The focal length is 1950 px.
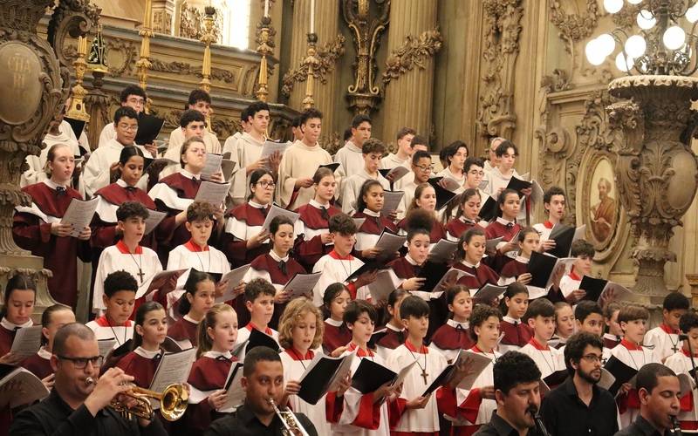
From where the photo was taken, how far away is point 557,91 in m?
25.1

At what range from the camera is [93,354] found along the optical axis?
26.4ft

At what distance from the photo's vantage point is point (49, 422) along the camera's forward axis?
790cm

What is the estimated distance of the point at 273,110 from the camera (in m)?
26.0

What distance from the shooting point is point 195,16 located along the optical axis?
27.8 meters

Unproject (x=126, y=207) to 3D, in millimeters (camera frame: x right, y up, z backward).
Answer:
(-1590, 78, -13938)

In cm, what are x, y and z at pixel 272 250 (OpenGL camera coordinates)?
(-60, -26, -1521)

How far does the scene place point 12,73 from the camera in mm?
11526

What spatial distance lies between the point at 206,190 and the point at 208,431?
6.70m

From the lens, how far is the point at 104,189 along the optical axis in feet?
51.2

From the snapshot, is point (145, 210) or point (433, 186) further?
point (433, 186)

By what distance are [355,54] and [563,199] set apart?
10816 mm

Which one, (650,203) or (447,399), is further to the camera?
(650,203)

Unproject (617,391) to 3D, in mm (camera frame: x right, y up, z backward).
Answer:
(1988, -1283, -14422)

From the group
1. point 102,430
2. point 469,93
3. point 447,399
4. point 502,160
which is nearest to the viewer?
point 102,430

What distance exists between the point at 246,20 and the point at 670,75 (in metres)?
13.6

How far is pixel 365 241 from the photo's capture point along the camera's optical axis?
55.8 ft

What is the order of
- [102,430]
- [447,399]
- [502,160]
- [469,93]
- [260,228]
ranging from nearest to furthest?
[102,430] < [447,399] < [260,228] < [502,160] < [469,93]

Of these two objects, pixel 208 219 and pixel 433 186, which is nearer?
pixel 208 219

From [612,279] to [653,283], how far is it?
19.1 ft

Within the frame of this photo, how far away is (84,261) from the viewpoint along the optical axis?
15.3 meters

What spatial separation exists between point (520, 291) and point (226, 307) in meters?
4.06

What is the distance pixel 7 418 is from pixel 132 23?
16859 mm
